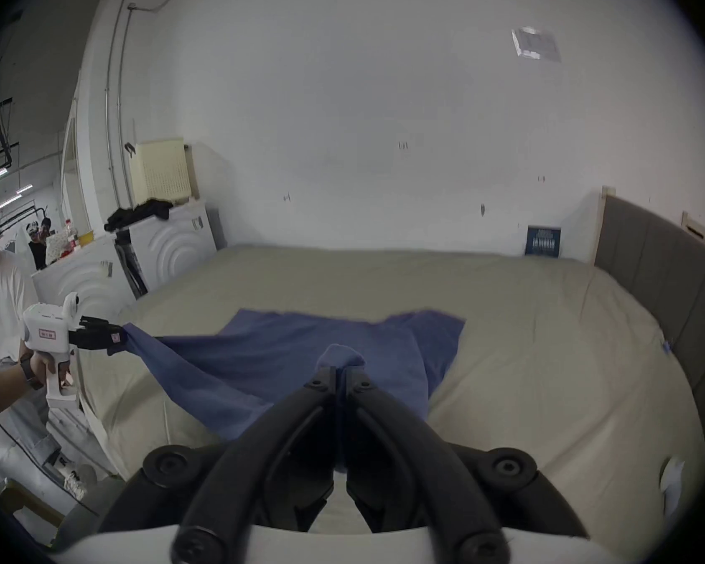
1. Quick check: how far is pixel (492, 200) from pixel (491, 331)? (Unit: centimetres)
64.3 cm
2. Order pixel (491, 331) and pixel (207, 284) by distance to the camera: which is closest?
Pixel (491, 331)
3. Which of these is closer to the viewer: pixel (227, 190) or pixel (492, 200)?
Pixel (492, 200)
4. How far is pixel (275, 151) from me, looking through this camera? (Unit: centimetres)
108.9 cm
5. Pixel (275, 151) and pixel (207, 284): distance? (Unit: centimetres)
76.6 cm
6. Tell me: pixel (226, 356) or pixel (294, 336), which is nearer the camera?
Pixel (226, 356)
